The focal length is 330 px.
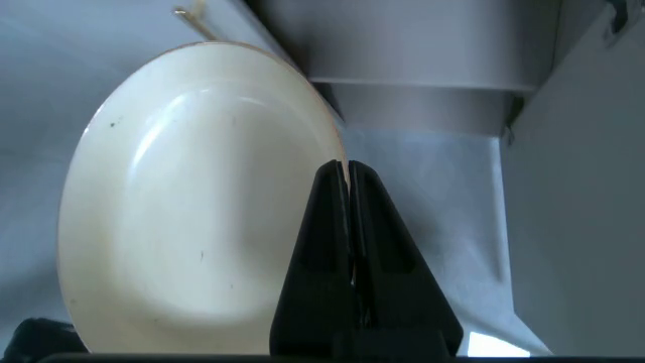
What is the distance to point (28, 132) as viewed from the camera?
58.9 centimetres

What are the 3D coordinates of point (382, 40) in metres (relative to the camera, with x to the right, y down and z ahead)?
(0.111, -0.251, 0.593)

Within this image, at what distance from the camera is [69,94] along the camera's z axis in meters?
0.64

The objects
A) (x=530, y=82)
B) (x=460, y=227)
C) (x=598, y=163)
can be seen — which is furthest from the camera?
(x=460, y=227)

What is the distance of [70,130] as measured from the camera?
0.65m

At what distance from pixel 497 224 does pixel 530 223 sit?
11.65 inches

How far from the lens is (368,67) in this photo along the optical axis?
0.60 m

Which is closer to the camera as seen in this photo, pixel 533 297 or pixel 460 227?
pixel 533 297

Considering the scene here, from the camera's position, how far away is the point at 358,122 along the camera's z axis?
86.2 centimetres

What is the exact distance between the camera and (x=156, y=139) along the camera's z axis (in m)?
0.18

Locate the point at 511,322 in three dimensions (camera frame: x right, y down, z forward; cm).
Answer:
(46.0, 33.9, 79.5)

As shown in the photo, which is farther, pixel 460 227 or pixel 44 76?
pixel 460 227

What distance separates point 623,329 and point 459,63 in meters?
0.41

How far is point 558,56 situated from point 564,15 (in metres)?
0.05

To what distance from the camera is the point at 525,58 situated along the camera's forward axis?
0.51 m

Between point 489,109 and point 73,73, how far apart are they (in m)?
0.87

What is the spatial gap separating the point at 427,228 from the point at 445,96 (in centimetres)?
34.4

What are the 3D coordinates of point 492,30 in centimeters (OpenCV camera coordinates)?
(27.6, -24.2, 53.0)

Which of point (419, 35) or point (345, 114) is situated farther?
point (345, 114)

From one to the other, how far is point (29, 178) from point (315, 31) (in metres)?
0.59

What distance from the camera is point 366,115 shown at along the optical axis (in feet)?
2.81

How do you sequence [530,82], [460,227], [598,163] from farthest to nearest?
1. [460,227]
2. [530,82]
3. [598,163]

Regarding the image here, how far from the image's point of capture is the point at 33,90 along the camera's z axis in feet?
1.91
